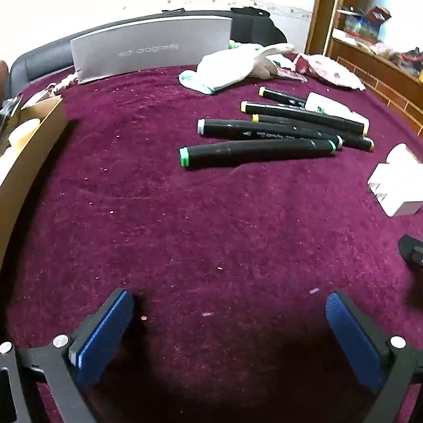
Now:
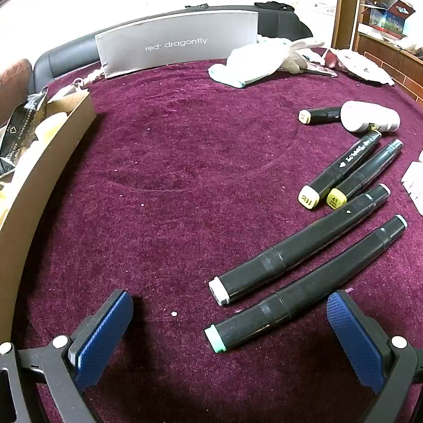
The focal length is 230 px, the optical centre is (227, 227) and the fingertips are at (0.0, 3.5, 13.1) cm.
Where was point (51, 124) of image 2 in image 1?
[24, 131]
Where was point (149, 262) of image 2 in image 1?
[118, 269]
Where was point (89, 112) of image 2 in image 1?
[62, 118]
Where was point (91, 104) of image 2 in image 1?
[64, 110]
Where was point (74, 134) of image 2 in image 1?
[47, 141]
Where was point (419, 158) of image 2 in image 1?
[386, 159]
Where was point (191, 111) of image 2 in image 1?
[159, 117]
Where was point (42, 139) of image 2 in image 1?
[15, 146]
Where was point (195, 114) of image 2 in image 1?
[163, 120]
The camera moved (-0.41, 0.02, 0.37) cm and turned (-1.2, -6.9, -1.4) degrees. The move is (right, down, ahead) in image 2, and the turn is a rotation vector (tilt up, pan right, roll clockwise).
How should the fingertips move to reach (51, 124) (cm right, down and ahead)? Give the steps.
In image 1: (24, 131)
Lens distortion: too large to triangulate
Estimated depth ≈ 16.4 cm
Right of the camera ≈ -17.9 cm
Down from the camera ≈ -10.5 cm
Offset = (right, down, depth) - fingertips = (-17.9, -10.5, 16.4) - (0.0, 3.5, 13.1) = (-17.9, -14.0, 3.3) cm
Would the fingertips close on that exact spot? no
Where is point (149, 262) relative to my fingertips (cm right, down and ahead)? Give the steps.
In image 1: (118, 269)
Lens distortion: too large to triangulate
Estimated depth ≈ 12.3 cm
Right of the camera ≈ -4.4 cm
Down from the camera ≈ 2.0 cm
Offset = (right, down, depth) - fingertips = (-4.4, 2.0, 12.3) - (0.0, 3.5, 13.1) = (-4.4, -1.5, -0.8) cm
Would the fingertips close on that exact spot? maybe
